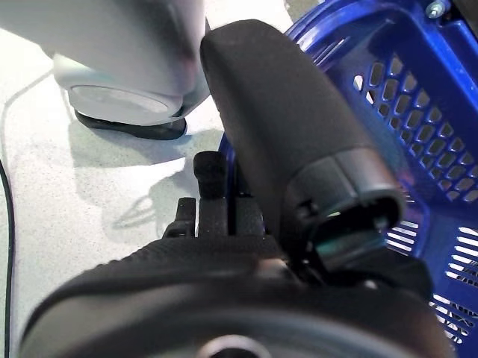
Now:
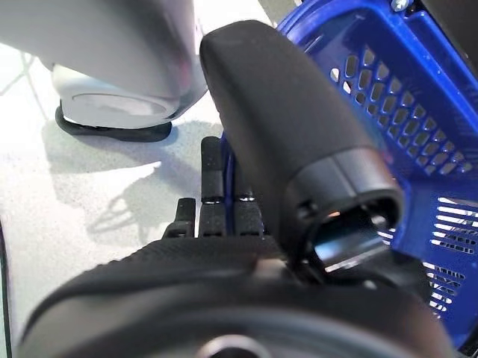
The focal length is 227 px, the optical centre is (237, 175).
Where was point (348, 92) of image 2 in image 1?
[371, 102]
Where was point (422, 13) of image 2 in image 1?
[459, 23]
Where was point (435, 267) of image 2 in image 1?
[450, 302]
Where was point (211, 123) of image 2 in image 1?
hidden
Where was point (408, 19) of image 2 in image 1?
[442, 27]
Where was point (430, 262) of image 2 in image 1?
[445, 296]
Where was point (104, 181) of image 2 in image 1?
[115, 175]
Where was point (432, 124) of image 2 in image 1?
[460, 146]
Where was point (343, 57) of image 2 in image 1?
[368, 64]
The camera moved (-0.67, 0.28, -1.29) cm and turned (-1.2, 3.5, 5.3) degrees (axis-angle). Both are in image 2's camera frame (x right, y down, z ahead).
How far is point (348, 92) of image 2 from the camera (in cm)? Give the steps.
Same point in image 1: (371, 102)
Lens distortion: small
Without the rotation = (371, 102) rotated by (1.2, -3.5, -5.3) degrees = (347, 88)
Disparity in y = 88 - 92 = -4 px, too small to triangulate
Depth by eye ≈ 32.1 cm
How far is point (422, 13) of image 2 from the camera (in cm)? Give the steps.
Same point in image 1: (459, 23)
Lens distortion: small
Without the rotation = (459, 23) rotated by (1.2, -3.5, -5.3) degrees = (422, 6)
Disparity in y = 6 - 13 = -7 px, too small to triangulate
Depth by eye ≈ 23.7 cm
